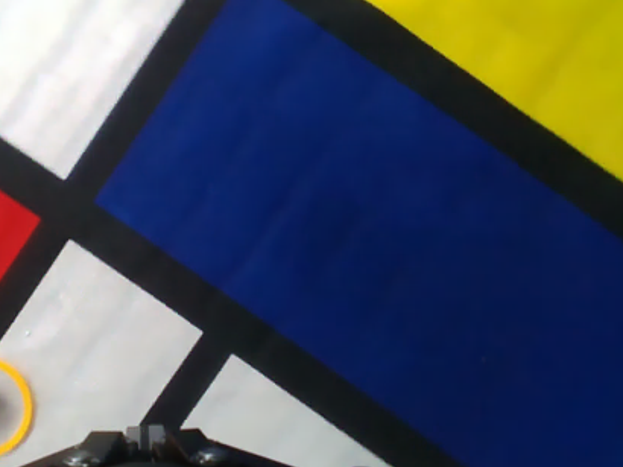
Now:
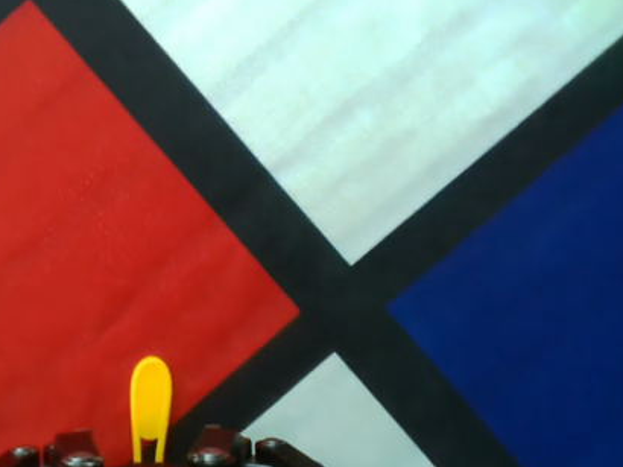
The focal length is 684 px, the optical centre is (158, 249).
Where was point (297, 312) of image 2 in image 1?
[38, 220]
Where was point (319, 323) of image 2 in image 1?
[54, 222]
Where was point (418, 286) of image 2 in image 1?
[111, 182]
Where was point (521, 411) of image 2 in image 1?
[198, 246]
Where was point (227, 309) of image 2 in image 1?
out of view
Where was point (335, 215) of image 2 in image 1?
[45, 148]
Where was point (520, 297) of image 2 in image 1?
[177, 171]
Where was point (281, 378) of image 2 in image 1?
[39, 265]
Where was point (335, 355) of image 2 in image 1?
[70, 240]
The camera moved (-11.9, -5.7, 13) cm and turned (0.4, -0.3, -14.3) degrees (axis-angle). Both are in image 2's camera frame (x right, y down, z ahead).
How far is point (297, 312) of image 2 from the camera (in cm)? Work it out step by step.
Same point in image 1: (38, 220)
Lens distortion: small
Without the rotation = (38, 220) rotated by (-0.4, 0.3, 14.3) degrees = (52, 196)
Shift in x = 52 − 297 = -245 px
Pixels from centre = 52 − 158 = -106 px
Depth = (focal length × move right − pixels from centre × move ahead) / shift = (684 × (-11.9) − (-106) × 13) / (-245) = (-8139.6 − (-1378)) / (-245) = -6761.6 / (-245) = 27.6 cm
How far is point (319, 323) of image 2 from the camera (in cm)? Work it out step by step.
Same point in image 1: (54, 222)
Lens distortion: small
Without the rotation = (54, 222) rotated by (-0.4, 0.3, 14.3) degrees = (67, 202)
Shift in x = 67 − 319 = -252 px
Pixels from centre = 67 − 158 = -91 px
Depth = (focal length × move right − pixels from centre × move ahead) / shift = (684 × (-11.9) − (-91) × 13) / (-252) = (-8139.6 − (-1183)) / (-252) = -6956.6 / (-252) = 27.6 cm
